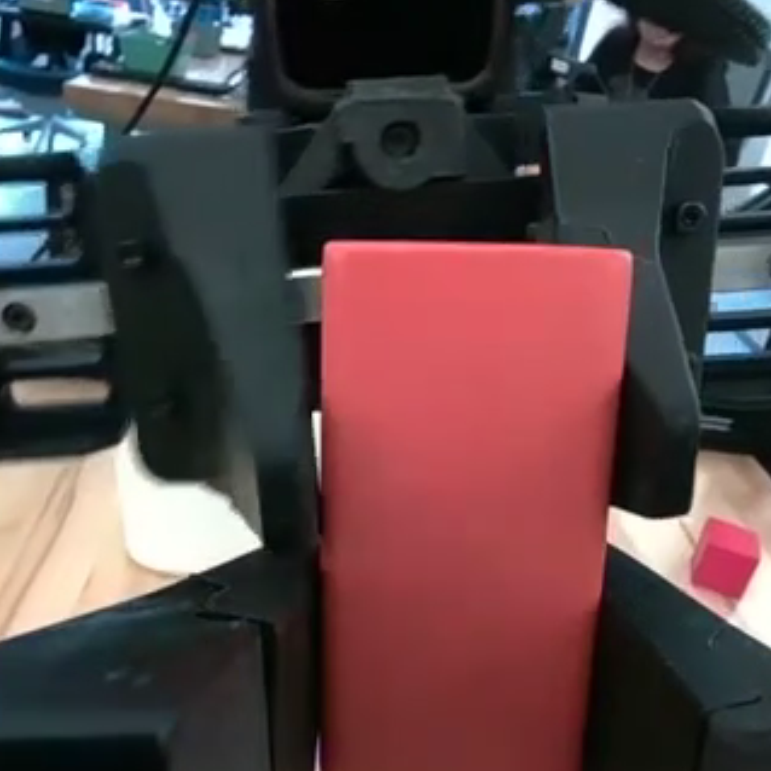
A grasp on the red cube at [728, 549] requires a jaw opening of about 1.3 inches.
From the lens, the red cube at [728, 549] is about 17.6 inches away.
